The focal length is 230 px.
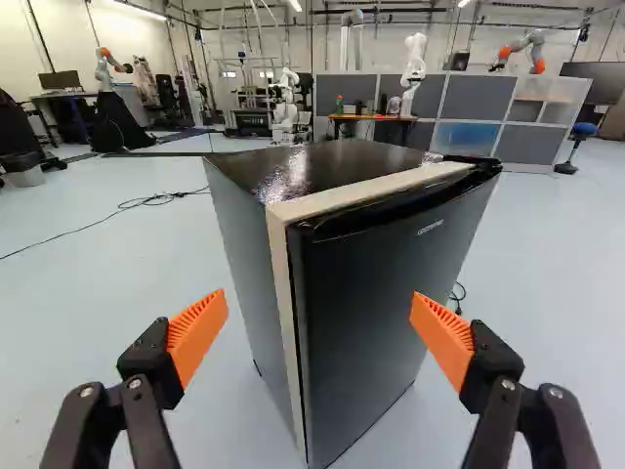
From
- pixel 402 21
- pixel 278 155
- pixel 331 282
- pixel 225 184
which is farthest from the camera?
pixel 402 21

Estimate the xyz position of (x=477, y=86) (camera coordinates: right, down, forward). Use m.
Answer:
(2.037, -2.079, 3.005)

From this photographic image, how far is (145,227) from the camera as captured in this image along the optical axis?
1893 millimetres

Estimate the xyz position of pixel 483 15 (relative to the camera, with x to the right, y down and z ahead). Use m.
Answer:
(4.530, -6.426, 6.232)

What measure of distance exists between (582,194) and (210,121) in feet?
29.431

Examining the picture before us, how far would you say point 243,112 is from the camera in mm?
5691

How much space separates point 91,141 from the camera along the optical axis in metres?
4.371

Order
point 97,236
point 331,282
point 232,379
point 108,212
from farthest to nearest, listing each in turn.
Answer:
point 108,212 → point 97,236 → point 232,379 → point 331,282

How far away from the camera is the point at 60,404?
0.777 meters

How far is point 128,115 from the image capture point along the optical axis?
441.9 centimetres

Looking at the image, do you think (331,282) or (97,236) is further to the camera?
(97,236)

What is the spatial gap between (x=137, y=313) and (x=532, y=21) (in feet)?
34.758

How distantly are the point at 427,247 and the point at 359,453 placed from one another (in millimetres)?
688

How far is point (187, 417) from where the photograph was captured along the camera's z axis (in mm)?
763

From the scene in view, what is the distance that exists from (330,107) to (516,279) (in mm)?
2965

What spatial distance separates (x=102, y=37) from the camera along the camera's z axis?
4815mm

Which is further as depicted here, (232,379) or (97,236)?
(97,236)

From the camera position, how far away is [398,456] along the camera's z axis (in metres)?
0.688

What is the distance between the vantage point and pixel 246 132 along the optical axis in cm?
595.9

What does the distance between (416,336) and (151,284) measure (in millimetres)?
1400

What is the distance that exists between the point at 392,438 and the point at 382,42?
9324mm

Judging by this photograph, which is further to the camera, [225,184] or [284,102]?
[284,102]

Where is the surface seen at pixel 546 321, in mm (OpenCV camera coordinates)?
(1119, 384, 1139)
